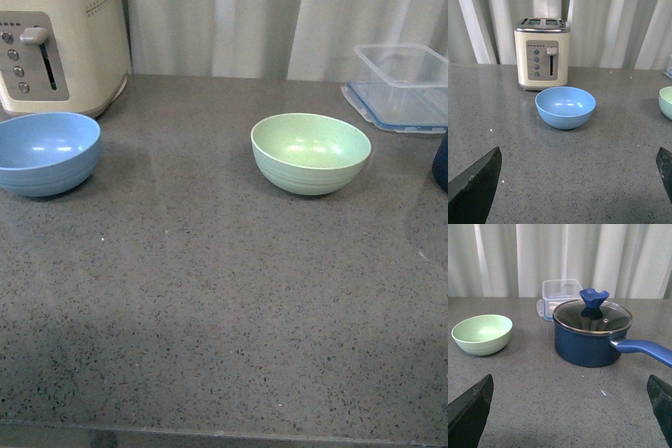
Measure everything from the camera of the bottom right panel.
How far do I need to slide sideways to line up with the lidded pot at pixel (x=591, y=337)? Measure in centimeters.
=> 6.6 centimetres to the right.
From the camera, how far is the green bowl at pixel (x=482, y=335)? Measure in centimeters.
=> About 48.7 centimetres.
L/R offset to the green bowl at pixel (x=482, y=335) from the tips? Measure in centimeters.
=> 18.7 centimetres to the left.
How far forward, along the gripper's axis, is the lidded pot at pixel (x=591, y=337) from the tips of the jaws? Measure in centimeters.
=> About 22.7 centimetres.
